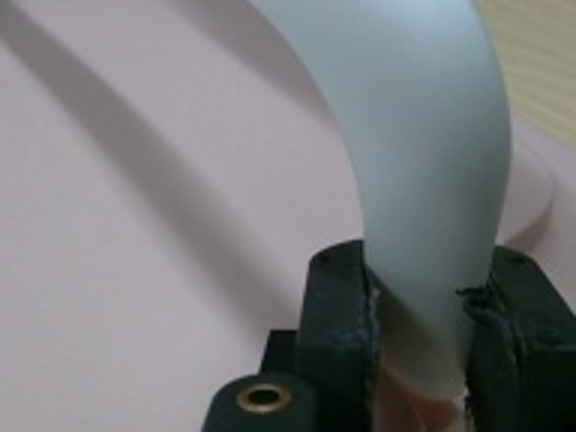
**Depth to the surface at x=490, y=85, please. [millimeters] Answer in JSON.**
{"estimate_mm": 72}

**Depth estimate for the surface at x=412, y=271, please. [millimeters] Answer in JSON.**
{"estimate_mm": 87}

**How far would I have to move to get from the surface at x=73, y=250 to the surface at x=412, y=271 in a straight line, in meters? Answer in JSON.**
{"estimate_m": 0.080}

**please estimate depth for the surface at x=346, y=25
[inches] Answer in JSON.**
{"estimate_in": 2.8}

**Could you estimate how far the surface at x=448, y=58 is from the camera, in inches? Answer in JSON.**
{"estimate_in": 2.7}

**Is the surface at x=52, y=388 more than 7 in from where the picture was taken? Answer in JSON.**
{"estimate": false}

